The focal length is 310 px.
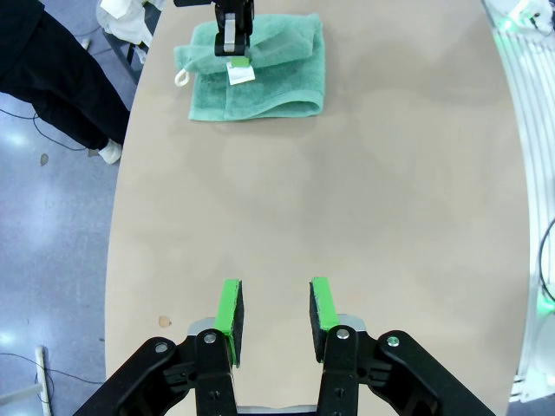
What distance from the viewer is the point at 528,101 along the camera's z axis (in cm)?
50.2

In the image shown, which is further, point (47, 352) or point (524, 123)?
point (47, 352)

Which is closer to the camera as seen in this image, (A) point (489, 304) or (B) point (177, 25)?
(A) point (489, 304)

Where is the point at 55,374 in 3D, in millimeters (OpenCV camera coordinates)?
(-1282, 933, 1323)

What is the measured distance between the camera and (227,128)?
1.365 ft

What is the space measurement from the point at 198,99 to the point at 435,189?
0.35 metres

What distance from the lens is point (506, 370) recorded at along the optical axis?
1.030ft

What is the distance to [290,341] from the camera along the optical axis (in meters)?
0.36

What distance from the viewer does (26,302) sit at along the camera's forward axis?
1413mm

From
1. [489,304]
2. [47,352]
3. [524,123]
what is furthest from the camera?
[47,352]

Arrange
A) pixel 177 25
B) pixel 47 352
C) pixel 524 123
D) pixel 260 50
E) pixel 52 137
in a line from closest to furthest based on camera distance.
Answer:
1. pixel 260 50
2. pixel 177 25
3. pixel 524 123
4. pixel 47 352
5. pixel 52 137

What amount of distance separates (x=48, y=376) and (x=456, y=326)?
203.2 centimetres

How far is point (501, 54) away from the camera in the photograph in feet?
1.72

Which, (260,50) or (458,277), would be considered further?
(260,50)

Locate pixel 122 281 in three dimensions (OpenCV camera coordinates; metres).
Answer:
(-0.218, 0.096, 0.403)

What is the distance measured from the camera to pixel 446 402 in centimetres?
6.5

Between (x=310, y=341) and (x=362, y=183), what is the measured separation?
0.21 metres

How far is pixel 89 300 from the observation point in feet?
4.44

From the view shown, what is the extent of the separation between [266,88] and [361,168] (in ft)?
0.56

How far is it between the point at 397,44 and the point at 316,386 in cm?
49.4

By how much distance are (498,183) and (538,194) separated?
247mm

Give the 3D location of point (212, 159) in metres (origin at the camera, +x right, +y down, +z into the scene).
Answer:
(-0.085, -0.073, 0.411)

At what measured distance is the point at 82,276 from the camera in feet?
4.52
